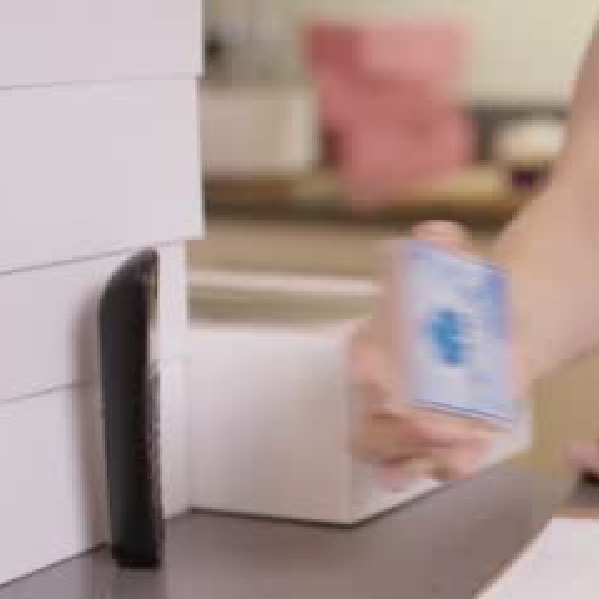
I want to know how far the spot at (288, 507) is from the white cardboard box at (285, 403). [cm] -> Around 5.3cm.
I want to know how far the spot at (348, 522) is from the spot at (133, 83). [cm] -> Around 23.9cm.
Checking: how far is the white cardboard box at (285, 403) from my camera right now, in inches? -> Close to 58.8in.
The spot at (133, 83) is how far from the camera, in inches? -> 57.1in or so.
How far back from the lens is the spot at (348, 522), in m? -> That's 1.484m.
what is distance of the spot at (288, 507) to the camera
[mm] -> That's 1496mm.
